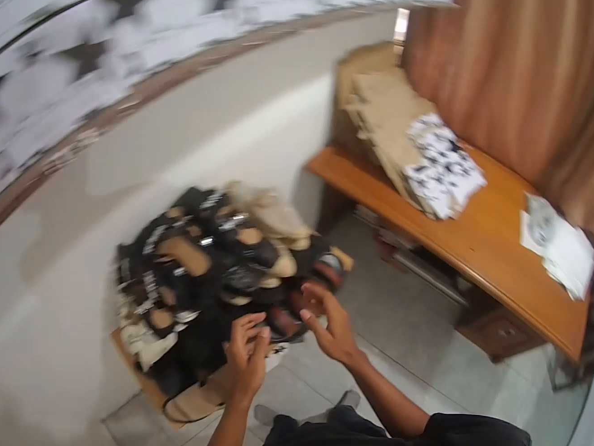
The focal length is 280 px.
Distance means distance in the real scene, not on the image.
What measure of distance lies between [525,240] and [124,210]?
1.43 meters

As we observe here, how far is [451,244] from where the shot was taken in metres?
0.93

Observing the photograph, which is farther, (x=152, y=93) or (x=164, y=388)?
(x=164, y=388)

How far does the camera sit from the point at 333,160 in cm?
112.9

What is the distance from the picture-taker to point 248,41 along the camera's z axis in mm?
244

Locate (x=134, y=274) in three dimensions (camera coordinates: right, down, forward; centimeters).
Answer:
(-42.0, 14.2, 62.6)

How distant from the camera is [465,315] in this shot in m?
1.33

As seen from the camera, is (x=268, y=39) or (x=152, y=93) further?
(x=268, y=39)

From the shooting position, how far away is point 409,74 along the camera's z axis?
3.928 ft

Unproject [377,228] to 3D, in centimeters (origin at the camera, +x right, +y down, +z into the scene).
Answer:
(50.7, 3.5, 169.4)

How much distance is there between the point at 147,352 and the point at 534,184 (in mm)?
1829

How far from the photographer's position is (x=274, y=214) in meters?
0.74

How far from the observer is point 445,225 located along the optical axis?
95.7cm

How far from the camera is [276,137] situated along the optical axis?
0.93 meters

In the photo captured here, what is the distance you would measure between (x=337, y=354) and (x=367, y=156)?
0.81m

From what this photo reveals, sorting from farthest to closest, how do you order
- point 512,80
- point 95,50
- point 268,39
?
1. point 512,80
2. point 268,39
3. point 95,50

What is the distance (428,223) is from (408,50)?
0.89 meters

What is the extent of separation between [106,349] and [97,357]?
5.1 cm

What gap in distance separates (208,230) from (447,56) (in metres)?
1.26

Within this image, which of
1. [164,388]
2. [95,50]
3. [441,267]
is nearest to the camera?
[95,50]

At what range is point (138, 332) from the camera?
58.9 cm

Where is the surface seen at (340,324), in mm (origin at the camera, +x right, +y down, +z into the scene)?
(73, 165, 430)

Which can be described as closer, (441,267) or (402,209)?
(402,209)
